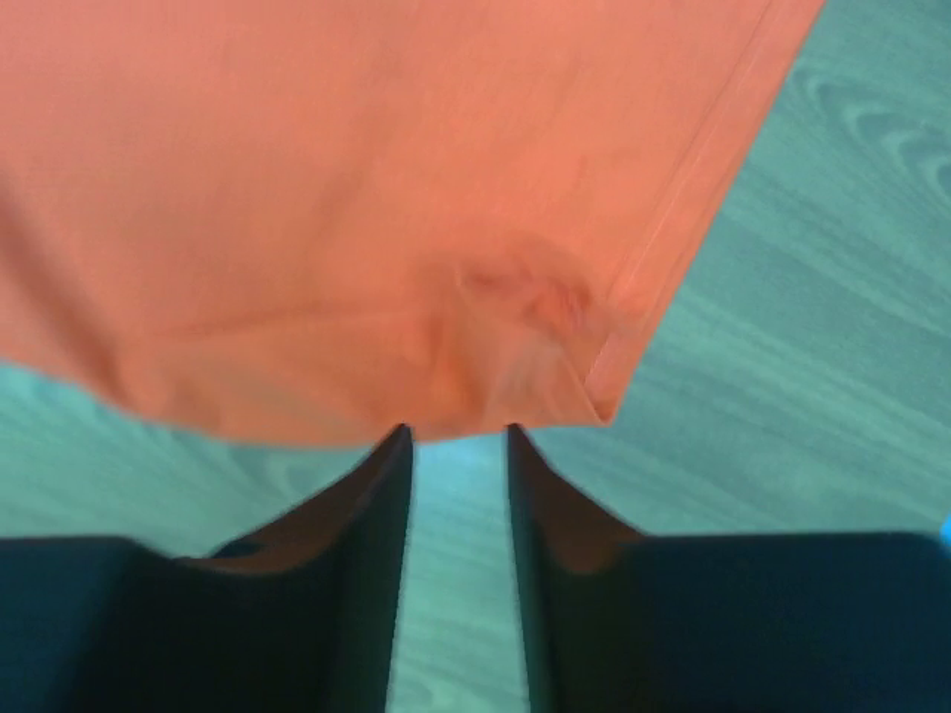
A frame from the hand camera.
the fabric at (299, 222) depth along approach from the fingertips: 8.1 centimeters.
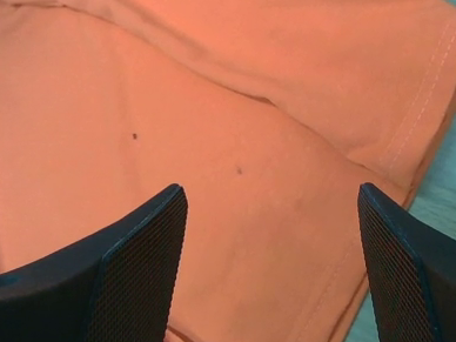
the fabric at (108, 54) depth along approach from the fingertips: 16.3 centimeters.
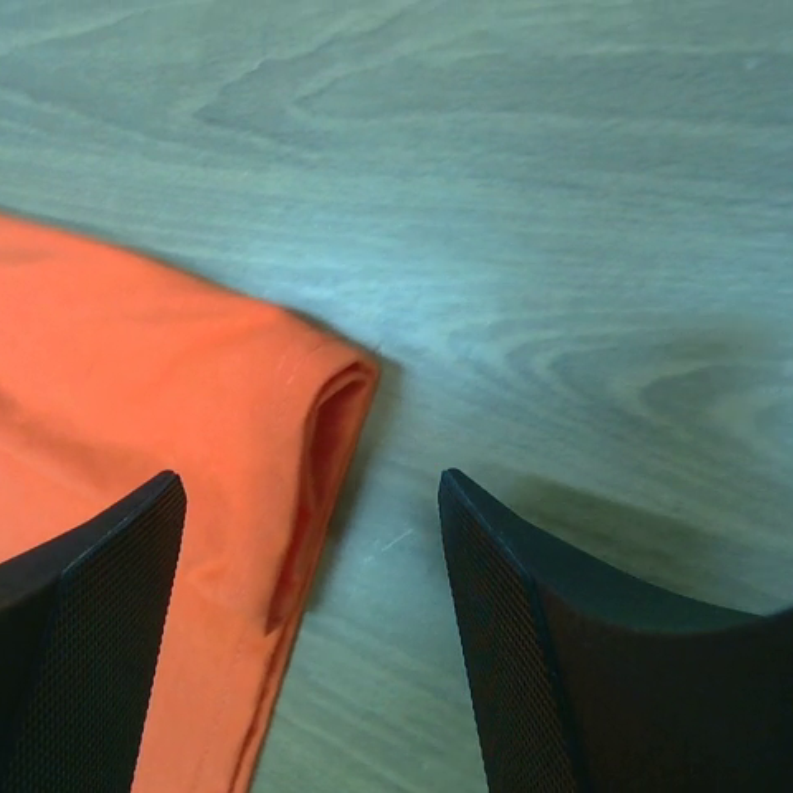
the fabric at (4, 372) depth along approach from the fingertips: 9.8 centimeters.
